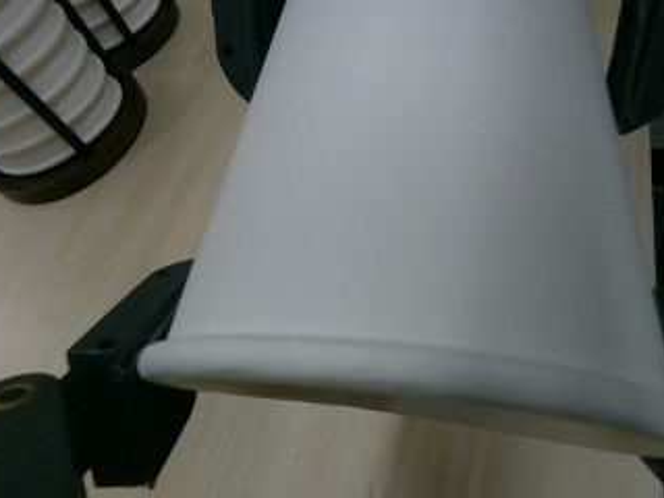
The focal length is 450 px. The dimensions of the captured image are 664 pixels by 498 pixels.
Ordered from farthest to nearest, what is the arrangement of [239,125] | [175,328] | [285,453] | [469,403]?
[239,125], [285,453], [175,328], [469,403]

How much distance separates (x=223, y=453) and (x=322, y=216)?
0.453 ft

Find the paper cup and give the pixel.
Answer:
(443, 208)

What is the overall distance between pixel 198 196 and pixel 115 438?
0.582ft

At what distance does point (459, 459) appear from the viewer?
142 mm

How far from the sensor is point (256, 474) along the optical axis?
0.157m

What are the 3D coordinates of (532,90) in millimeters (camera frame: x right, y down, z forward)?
(28, -23, 63)

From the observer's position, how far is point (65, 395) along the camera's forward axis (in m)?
0.064

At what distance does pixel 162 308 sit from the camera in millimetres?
75

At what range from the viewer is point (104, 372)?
0.064 metres

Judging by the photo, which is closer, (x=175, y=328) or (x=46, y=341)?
(x=175, y=328)

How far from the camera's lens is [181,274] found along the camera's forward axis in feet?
0.272

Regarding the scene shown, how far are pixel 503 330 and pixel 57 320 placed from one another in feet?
0.742

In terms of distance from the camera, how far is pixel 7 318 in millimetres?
225

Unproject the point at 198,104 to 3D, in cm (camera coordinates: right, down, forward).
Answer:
(-8.0, -8.7, 27.3)

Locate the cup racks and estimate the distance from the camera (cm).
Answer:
[61, 164], 25.5 cm

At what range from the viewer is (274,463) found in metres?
0.157

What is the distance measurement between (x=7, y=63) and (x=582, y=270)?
25.4 centimetres

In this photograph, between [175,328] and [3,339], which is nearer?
[175,328]
